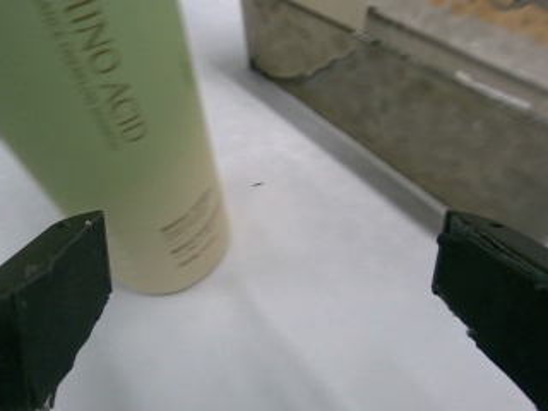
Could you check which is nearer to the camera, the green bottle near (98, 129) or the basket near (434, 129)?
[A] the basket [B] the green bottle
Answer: B
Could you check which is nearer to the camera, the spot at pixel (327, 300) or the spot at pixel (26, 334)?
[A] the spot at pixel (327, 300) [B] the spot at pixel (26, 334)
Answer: B
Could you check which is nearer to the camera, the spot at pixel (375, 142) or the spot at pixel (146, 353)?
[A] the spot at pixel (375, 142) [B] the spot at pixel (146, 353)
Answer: B
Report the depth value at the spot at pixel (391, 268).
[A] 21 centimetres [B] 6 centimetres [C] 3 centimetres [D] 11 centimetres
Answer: A
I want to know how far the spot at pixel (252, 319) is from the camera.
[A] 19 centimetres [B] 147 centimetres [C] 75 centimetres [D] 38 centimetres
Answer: A
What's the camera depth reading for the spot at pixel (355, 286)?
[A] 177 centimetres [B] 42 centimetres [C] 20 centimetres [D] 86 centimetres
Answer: C
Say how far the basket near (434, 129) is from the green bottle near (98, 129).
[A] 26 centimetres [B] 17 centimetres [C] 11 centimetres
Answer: B
